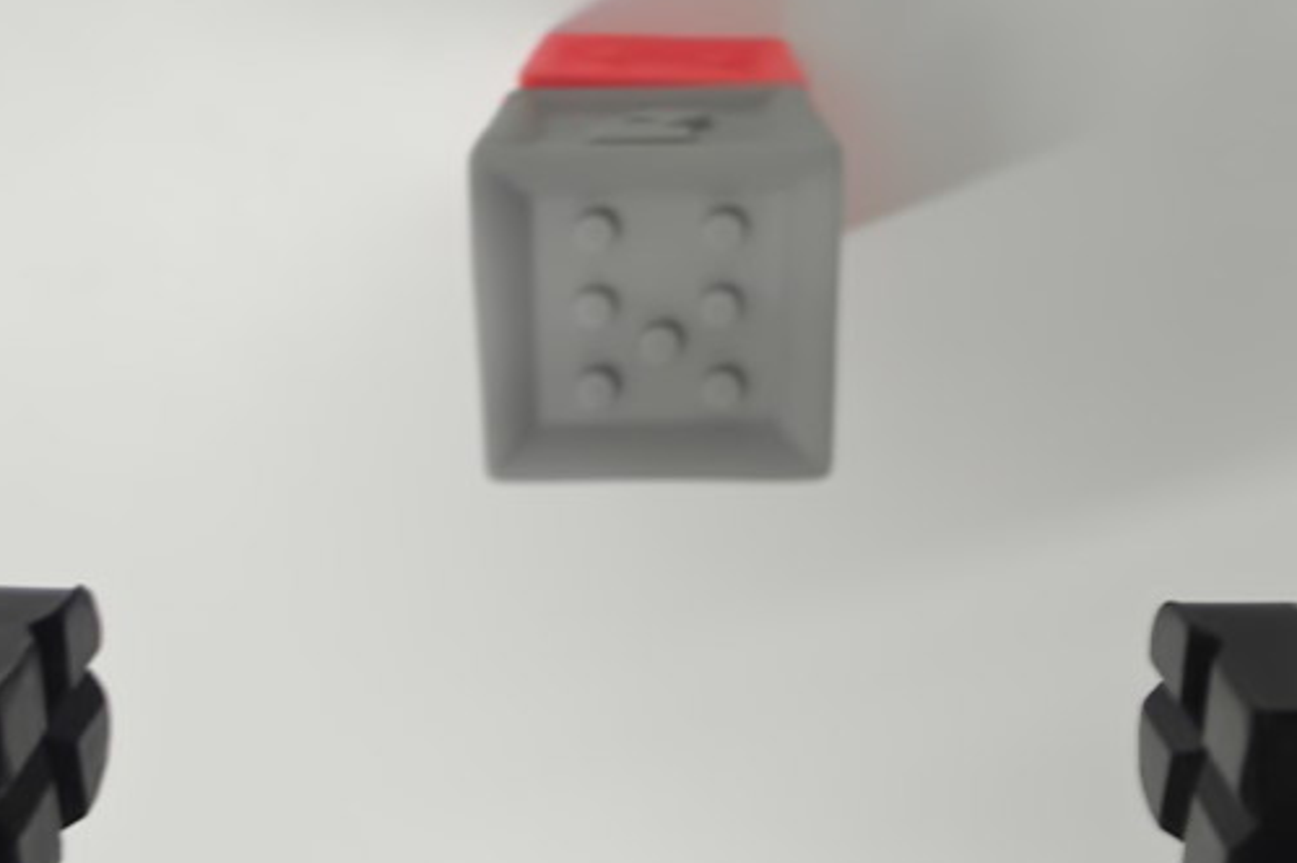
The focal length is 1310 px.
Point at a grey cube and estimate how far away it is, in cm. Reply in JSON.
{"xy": [658, 227], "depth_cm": 20.0}
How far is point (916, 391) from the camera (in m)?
0.32
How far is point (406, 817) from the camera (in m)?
0.35
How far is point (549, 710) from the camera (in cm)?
34.5
